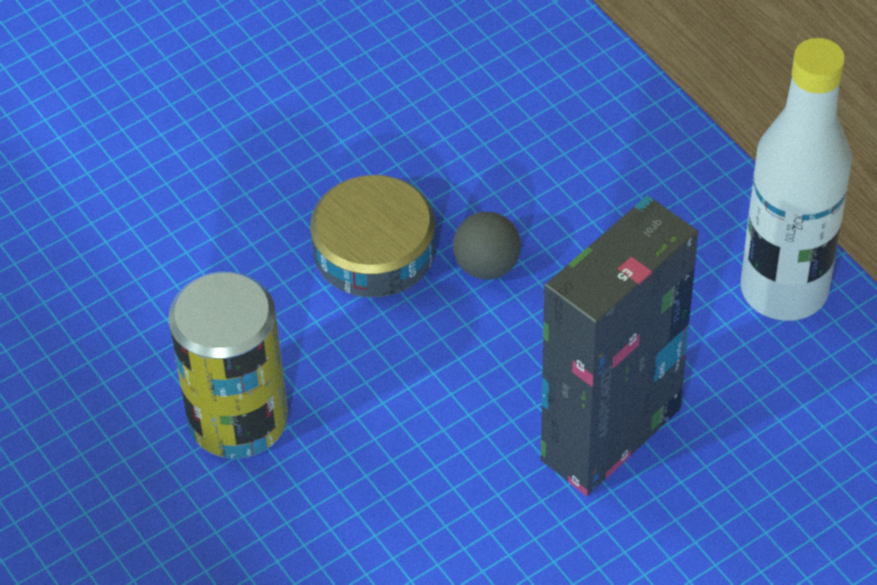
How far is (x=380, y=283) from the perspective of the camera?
1.690 m

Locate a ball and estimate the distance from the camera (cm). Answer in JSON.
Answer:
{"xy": [487, 245], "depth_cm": 167.9}

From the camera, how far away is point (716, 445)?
5.348 ft

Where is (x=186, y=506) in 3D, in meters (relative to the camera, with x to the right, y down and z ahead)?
(-0.161, 0.137, 1.611)

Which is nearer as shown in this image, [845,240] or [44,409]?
[44,409]

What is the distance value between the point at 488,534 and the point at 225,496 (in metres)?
0.171

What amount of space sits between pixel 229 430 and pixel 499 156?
31.0cm

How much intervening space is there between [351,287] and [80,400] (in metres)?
0.196

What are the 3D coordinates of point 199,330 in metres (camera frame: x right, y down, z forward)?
(-0.147, 0.023, 1.543)

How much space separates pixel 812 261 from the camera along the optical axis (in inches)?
64.50

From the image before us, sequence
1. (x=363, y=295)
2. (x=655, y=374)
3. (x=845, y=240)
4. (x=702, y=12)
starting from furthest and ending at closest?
(x=702, y=12) → (x=845, y=240) → (x=363, y=295) → (x=655, y=374)

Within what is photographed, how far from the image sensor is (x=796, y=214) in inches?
62.84

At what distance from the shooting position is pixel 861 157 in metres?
2.696

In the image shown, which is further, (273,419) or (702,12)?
(702,12)

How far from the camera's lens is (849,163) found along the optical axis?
158.6 centimetres

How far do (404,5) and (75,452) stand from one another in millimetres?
445

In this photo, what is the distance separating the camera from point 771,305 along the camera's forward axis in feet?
5.509

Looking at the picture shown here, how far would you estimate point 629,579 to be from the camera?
5.159 feet
